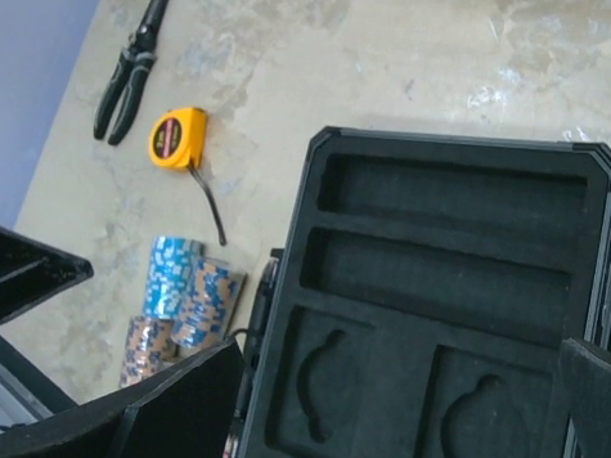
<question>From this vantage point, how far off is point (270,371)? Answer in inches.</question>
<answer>About 15.0 in from the camera.</answer>
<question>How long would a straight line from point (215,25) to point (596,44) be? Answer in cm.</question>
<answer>About 37.5 cm apart.</answer>
